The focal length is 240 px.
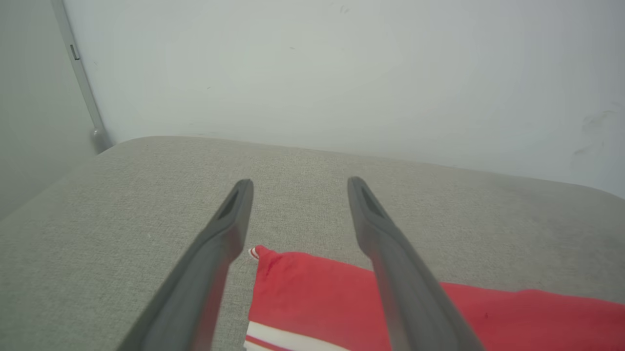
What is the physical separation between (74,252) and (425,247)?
0.374 meters

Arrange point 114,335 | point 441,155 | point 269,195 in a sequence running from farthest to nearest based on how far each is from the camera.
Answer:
point 441,155 → point 269,195 → point 114,335

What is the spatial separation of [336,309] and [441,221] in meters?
0.204

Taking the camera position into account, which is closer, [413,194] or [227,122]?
[413,194]

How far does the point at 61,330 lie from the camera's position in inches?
6.71

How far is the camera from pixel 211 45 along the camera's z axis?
57.8 centimetres

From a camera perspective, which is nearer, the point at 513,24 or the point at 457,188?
the point at 457,188

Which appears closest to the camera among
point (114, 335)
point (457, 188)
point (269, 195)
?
point (114, 335)

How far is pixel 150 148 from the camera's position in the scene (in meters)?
0.423

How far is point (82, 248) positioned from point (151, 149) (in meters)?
0.225

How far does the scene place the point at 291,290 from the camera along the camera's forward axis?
20.4cm

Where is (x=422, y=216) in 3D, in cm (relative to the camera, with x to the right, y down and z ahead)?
(15.2, 6.9, 32.6)

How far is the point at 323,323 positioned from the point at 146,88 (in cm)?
73.4

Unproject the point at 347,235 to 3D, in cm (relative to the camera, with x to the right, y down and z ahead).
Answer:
(4.3, 8.2, 28.3)

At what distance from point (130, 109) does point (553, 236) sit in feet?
3.197

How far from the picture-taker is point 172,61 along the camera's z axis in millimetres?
603

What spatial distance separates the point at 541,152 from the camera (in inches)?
26.44

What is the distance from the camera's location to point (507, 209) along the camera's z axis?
36.4cm

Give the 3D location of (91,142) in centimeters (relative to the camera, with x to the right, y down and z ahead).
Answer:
(-65.1, -7.1, 68.6)

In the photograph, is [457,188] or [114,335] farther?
[457,188]

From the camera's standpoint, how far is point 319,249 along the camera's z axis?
261 millimetres

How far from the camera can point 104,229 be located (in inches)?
10.00

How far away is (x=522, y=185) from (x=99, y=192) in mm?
696
